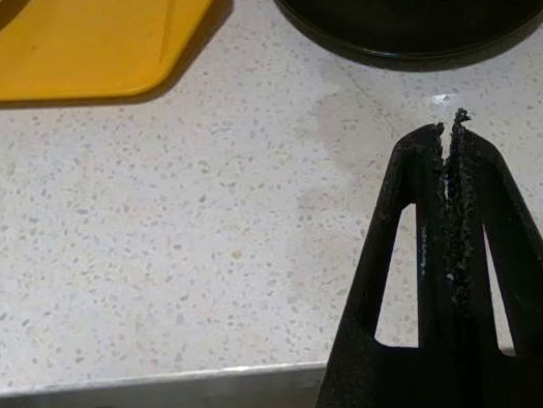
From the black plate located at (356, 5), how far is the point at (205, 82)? 10.8 cm
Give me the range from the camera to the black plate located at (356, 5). 42.3 cm
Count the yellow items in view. One
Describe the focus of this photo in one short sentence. The image is slightly soft and a little grainy.
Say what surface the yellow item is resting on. A speckled white countertop
